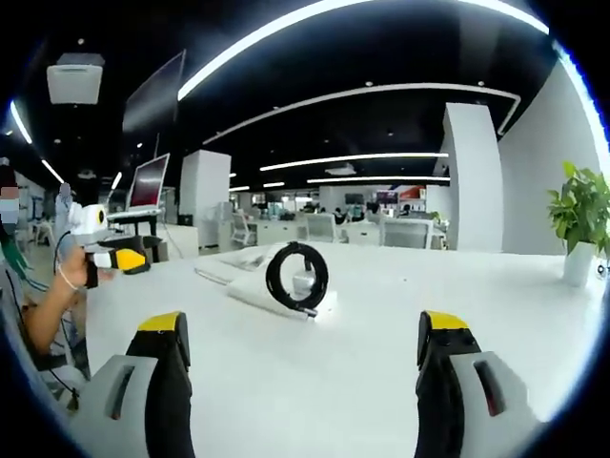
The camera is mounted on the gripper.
Looking through the camera, the spot at pixel (215, 83) is about 2.2 metres away.
The distance of the spot at pixel (468, 212) from the spot at pixel (219, 86) is about 4.0 metres.
When the spot at pixel (204, 327) and the spot at pixel (219, 86) are compared by camera distance, the farther is the spot at pixel (219, 86).
From the spot at pixel (204, 327) to the spot at pixel (398, 105) it is 3.6 metres.
Between the spot at pixel (215, 83) and the spot at pixel (143, 272), the distance is 3.1 metres.
Checking the spot at pixel (398, 105) against the spot at pixel (143, 272), the one with less depth is the spot at pixel (143, 272).
Along the optical axis, the spot at pixel (468, 212) is offset behind the spot at pixel (191, 368) by 1.9 metres.
